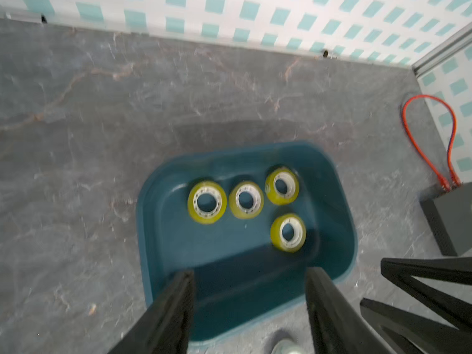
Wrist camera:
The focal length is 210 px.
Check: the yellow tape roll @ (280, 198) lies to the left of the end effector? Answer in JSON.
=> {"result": false}
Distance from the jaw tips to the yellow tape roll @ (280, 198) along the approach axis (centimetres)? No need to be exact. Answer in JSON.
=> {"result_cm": 19}
